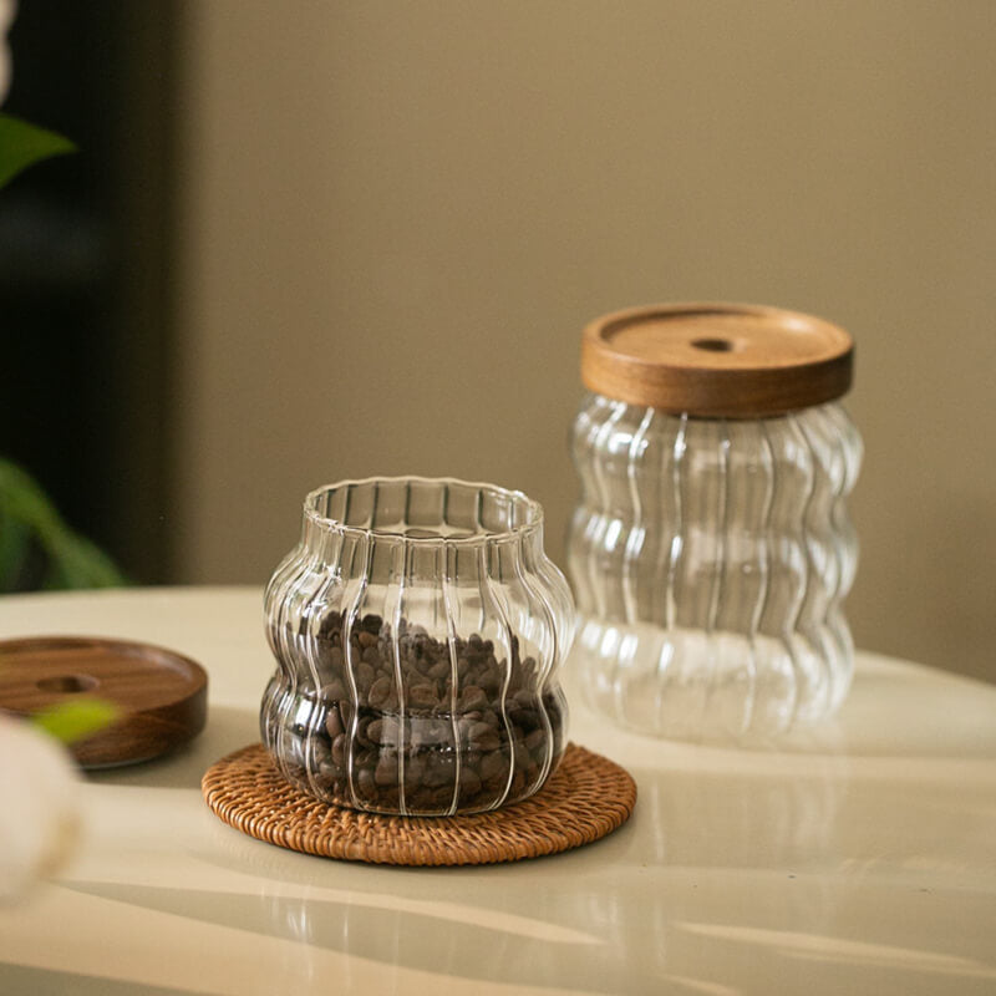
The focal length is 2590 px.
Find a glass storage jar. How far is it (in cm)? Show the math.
Pixel: (714, 521)
Edge pixels: (714, 308), (714, 737)
Span in the image = 737 - 308 = 429 px
Physical span ≈ 15.6 cm
Depth = focal length × physical span / span in the image = 2590 × 15.6 / 429 = 94.2 cm
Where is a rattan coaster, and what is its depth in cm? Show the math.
Pixel: (421, 840)
Edge pixels: (216, 814), (626, 818)
Span in the image = √((626 - 216)² + (818 - 814)²) = 410 px
Physical span ≈ 12.9 cm
Depth = focal length × physical span / span in the image = 2590 × 12.9 / 410 = 81.5 cm
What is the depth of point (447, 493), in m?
0.885
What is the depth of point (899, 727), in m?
0.947
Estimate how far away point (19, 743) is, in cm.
51.1
